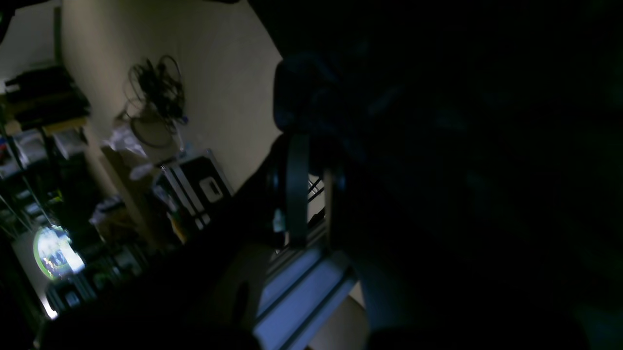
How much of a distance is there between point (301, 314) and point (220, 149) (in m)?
1.574

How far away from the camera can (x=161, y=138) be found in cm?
198.5

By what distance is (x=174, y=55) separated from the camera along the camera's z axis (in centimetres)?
157.9

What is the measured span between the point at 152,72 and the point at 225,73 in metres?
0.817

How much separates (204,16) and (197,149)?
0.843 meters

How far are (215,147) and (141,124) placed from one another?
72.7 cm

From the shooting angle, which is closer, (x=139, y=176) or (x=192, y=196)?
(x=192, y=196)

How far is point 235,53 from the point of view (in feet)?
4.164

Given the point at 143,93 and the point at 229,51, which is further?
the point at 143,93

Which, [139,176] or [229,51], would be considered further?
[139,176]

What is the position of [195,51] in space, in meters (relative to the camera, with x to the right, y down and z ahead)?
(-0.632, -0.672, 1.443)

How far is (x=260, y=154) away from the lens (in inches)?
56.38

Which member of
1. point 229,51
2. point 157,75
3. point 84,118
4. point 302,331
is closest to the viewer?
point 302,331

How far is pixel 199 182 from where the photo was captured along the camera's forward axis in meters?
1.644

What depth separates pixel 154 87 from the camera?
1883 mm

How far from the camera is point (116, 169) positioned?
2.258 metres

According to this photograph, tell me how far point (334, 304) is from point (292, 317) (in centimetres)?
4.5

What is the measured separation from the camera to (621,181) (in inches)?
3.93

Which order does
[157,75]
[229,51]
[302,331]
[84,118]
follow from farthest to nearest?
[84,118] → [157,75] → [229,51] → [302,331]

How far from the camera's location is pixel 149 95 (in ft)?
6.506

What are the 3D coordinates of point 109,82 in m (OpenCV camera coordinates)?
(-1.812, -0.829, 2.368)

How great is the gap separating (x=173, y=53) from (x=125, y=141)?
0.912m

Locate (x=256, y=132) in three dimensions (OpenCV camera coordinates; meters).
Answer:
(-0.288, -0.223, 1.385)
